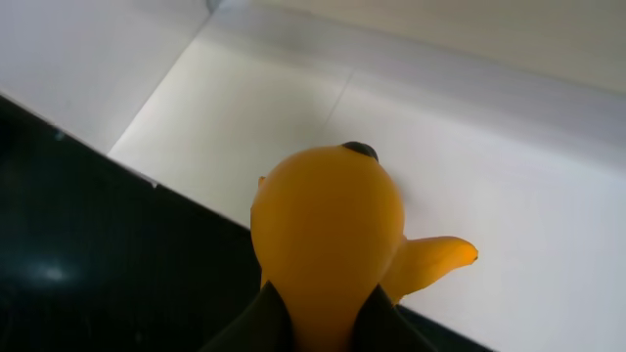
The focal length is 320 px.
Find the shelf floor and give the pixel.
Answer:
[529, 243]

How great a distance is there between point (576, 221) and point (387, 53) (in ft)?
0.595

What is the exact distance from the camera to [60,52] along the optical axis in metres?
0.223

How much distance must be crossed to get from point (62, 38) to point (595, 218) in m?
0.373

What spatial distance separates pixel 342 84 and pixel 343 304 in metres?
0.217

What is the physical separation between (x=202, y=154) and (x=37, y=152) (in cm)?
31.8

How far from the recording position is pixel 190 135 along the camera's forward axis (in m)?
0.267

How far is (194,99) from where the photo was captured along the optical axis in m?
0.281

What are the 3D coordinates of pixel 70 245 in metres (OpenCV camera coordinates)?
(-0.264, 0.078, 0.352)

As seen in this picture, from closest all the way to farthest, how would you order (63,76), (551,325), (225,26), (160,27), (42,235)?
(551,325)
(63,76)
(160,27)
(225,26)
(42,235)

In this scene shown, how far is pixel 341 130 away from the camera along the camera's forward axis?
0.247m

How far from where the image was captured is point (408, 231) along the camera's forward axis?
209 mm

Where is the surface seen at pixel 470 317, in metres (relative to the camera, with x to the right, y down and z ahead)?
(0.097, 0.082, 0.185)

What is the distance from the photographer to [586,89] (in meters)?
0.228

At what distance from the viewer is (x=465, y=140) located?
229 millimetres

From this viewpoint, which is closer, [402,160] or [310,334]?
[310,334]

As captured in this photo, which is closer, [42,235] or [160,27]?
[160,27]

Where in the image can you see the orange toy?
(328, 230)

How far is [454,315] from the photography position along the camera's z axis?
0.611 feet
